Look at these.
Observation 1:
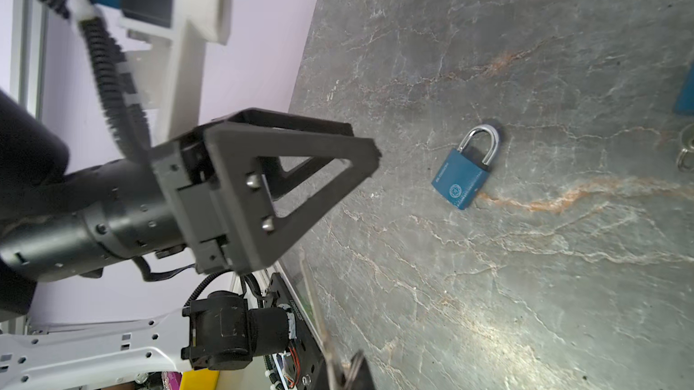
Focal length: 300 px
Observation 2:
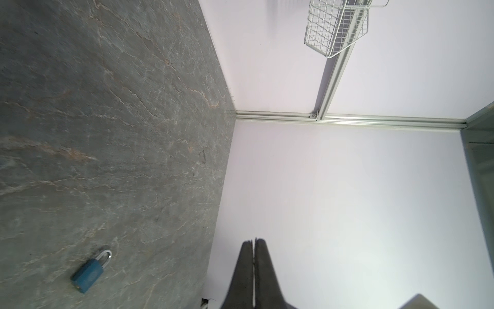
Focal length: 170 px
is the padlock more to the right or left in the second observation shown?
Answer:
Left.
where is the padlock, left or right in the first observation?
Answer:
Right.
